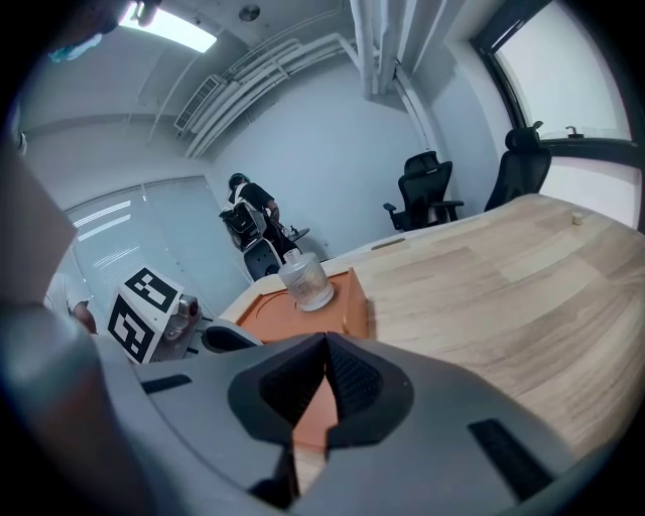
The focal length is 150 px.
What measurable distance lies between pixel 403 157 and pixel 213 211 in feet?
9.411

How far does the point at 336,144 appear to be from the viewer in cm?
168.4

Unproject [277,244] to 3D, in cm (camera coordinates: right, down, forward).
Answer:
(-39.0, -10.4, 122.0)

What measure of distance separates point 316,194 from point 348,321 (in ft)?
6.758

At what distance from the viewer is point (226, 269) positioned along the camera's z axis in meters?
2.087

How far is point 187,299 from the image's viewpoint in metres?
0.142

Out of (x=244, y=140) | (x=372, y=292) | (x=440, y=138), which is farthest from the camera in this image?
(x=244, y=140)

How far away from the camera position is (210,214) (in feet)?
6.678

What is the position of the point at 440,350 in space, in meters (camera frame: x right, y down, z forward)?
(0.147, 0.119, 0.147)

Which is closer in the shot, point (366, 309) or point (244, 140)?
point (366, 309)

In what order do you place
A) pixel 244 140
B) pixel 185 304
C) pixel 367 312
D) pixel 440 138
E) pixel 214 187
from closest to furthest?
pixel 185 304 < pixel 367 312 < pixel 440 138 < pixel 244 140 < pixel 214 187

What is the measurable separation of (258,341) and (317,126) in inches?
91.66

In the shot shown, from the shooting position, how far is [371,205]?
189.0 cm

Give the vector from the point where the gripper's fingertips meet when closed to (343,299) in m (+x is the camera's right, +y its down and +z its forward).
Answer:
(0.035, 0.012, 0.118)

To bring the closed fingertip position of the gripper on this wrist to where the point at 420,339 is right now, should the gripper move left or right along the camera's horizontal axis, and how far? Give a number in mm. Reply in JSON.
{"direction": "right", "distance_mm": 140}

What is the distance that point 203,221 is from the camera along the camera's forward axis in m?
1.910

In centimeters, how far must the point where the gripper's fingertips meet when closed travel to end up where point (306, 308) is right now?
13.3

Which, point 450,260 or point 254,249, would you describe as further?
point 254,249

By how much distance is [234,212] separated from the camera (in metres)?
1.041

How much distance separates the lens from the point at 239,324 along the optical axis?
27.4 cm

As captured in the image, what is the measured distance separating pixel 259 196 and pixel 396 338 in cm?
129.7

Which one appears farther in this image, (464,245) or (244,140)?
(244,140)

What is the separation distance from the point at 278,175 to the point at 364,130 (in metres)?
1.306

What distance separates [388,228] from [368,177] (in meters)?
0.714

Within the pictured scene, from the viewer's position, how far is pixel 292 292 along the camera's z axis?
0.229 m

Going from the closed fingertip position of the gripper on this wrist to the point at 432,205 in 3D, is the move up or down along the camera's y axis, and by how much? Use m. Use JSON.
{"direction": "up", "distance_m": 0.456}

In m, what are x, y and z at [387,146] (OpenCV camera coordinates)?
(0.766, -1.353, 1.546)
